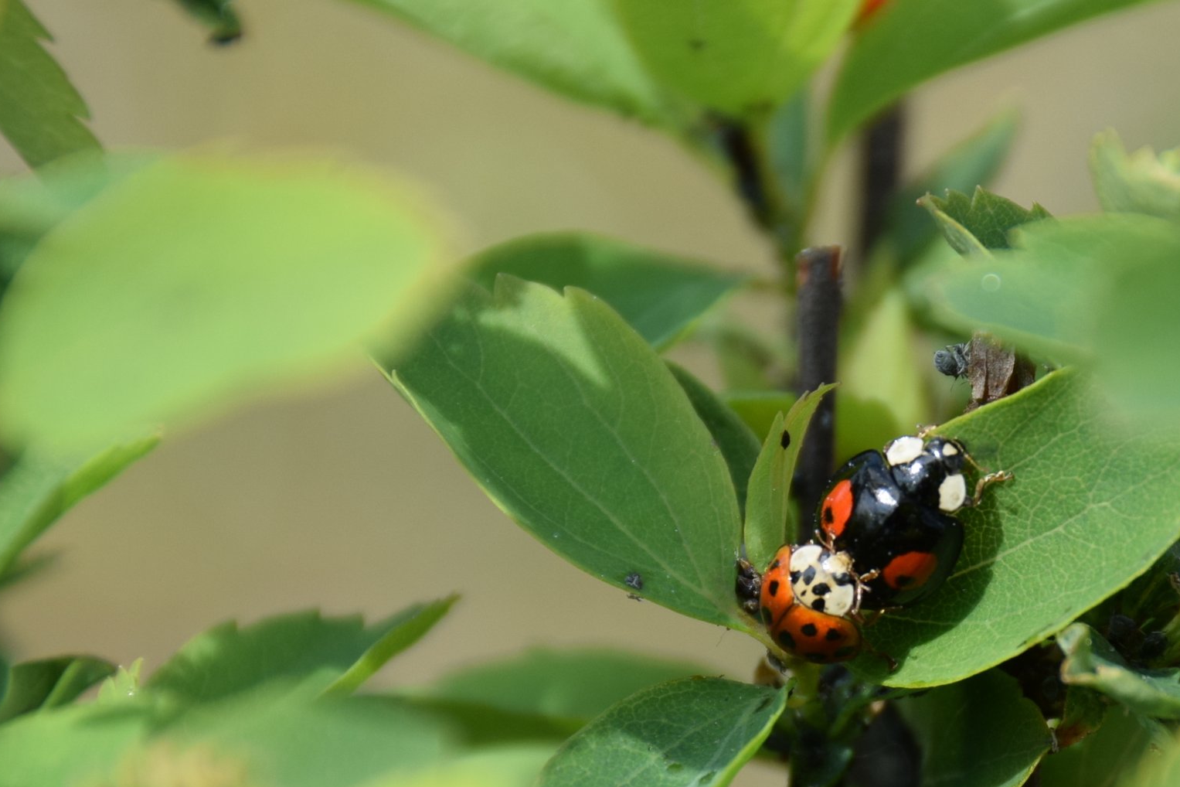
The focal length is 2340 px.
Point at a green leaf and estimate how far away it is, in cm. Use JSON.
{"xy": [581, 441], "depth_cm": 9.3}
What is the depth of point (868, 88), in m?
0.117
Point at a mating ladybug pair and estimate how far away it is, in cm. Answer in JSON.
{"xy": [871, 546], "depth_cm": 9.7}
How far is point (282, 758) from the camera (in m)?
0.073
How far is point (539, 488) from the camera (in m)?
0.093
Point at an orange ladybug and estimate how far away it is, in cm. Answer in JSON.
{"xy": [812, 603], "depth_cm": 9.4}
